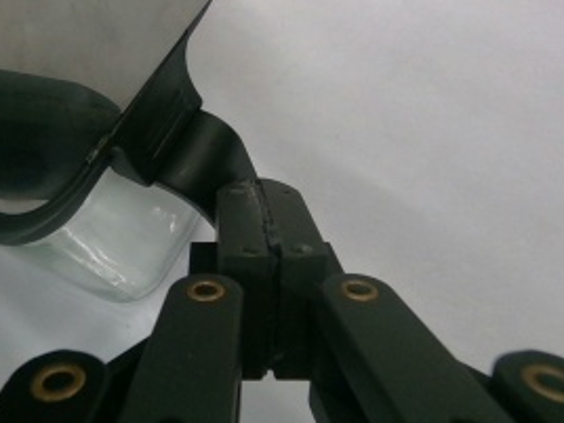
**Question:** How far away from the viewer does pixel [287, 198] sit?
**Answer:** It's 9.9 centimeters away.

**Question:** What distance is pixel [499, 59] from the camera at?
**Answer:** I'd estimate 18.1 centimeters.

**Question:** Work out which of pixel [293, 238] and pixel [415, 83] is closer to the camera.
**Answer:** That would be pixel [293, 238].

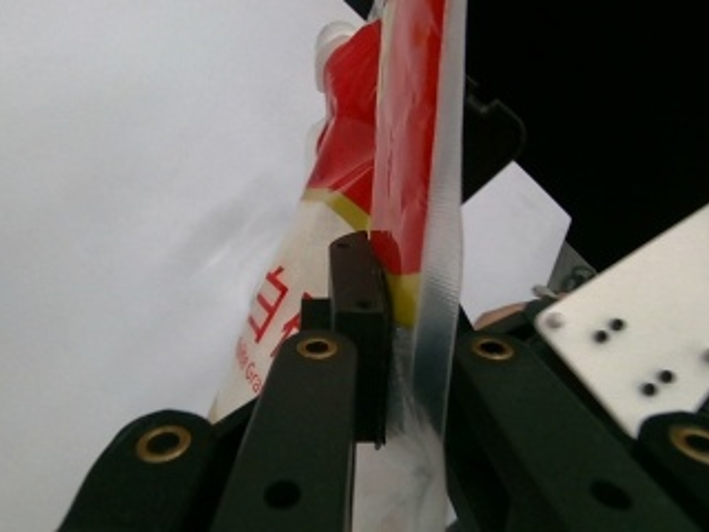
**Question:** How far away from the viewer does pixel [56, 293] sit?
**Answer:** It's 25.1 centimeters away.

**Question:** What distance is pixel [317, 506] from the camera at?
**Answer:** I'd estimate 4.8 centimeters.

**Question:** Work out which of pixel [324, 371] and pixel [105, 244] is closer to the camera.
**Answer:** That would be pixel [324, 371].

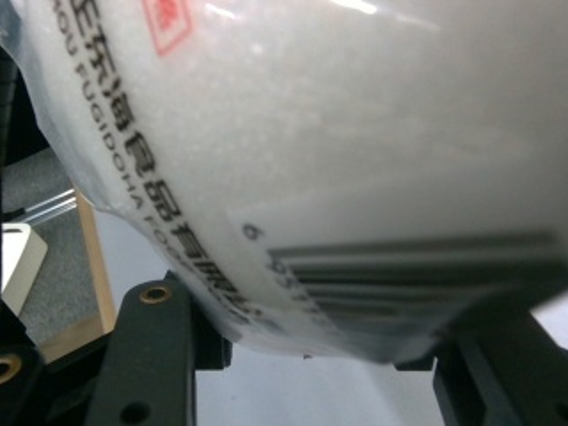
**Question:** How far away from the viewer does pixel [247, 361] sit?
**Answer:** It's 15.6 centimeters away.

**Question:** What distance is pixel [224, 355] from the camera at?
**Answer:** I'd estimate 8.7 centimeters.

**Question:** Work out which of pixel [334, 153] and pixel [23, 183] is closer to the camera.
**Answer:** That would be pixel [334, 153].

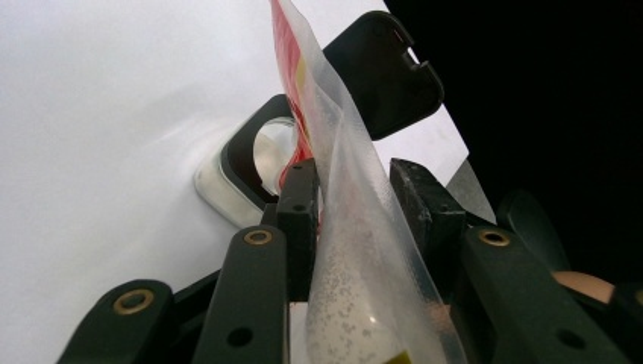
**Question:** How far away from the viewer does pixel [14, 238] sit?
**Answer:** It's 19.1 centimeters away.

**Question:** What distance is pixel [246, 134] from the camera at?
**Answer:** I'd estimate 20.2 centimeters.

**Question:** Work out which of pixel [94, 52] and pixel [28, 322] is closer to the camera.
**Answer:** That would be pixel [28, 322].

